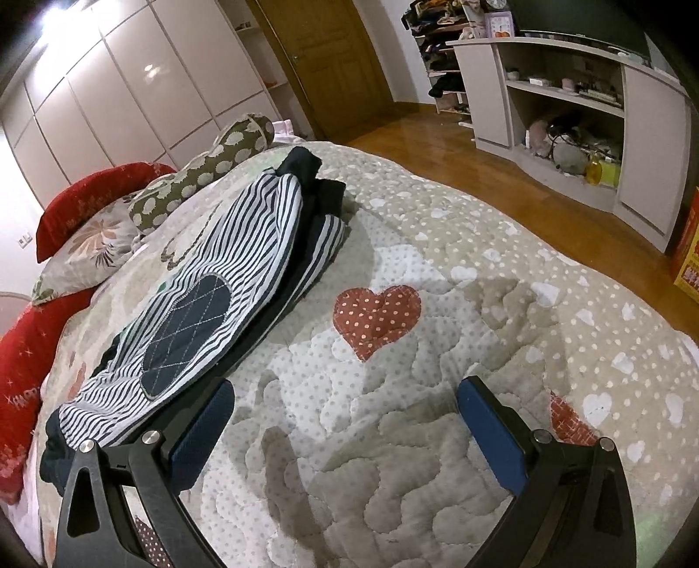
Depth of the spot at (238, 375) minus depth of the spot at (282, 523)? Use a full sentence. Depth-wise, the spot at (238, 375) exceeds the spot at (282, 523) by 60 mm.
Which object lies further away from the lens, the spot at (493, 111) or the point at (210, 302)? Use a full sentence. For the spot at (493, 111) versus the point at (210, 302), the deeper object is the spot at (493, 111).
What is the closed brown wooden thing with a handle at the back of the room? A door
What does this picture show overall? A bedroom seen from a gripper camera, with a striped garment lying on a patterned bed, pillows along one side, and a wooden floor and light-colored cabinet beyond.
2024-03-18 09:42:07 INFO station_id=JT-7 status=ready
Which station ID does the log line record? The log line records the station ID JT-7.
